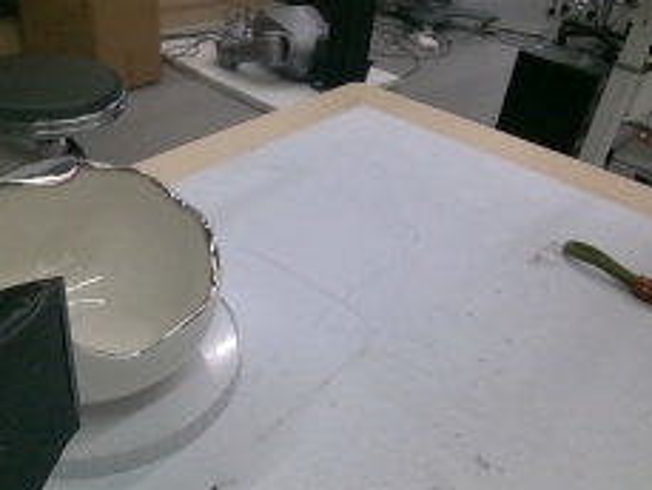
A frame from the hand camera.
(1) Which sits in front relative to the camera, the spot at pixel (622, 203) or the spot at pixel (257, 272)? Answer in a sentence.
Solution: Measured from the camera, the closer of the spot at pixel (622, 203) and the spot at pixel (257, 272) is the spot at pixel (257, 272).
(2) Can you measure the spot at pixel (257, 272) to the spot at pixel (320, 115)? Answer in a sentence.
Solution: The distance of the spot at pixel (257, 272) from the spot at pixel (320, 115) is about 33.6 centimeters.
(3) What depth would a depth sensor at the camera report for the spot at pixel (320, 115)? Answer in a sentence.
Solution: The picture puts the spot at pixel (320, 115) at a depth of 74.6 centimeters.
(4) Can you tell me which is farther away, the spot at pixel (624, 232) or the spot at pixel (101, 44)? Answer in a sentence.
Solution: When the spot at pixel (624, 232) and the spot at pixel (101, 44) are compared by camera distance, the farther is the spot at pixel (101, 44).
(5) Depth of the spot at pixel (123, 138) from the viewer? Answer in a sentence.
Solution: The picture puts the spot at pixel (123, 138) at a depth of 204.5 centimeters.
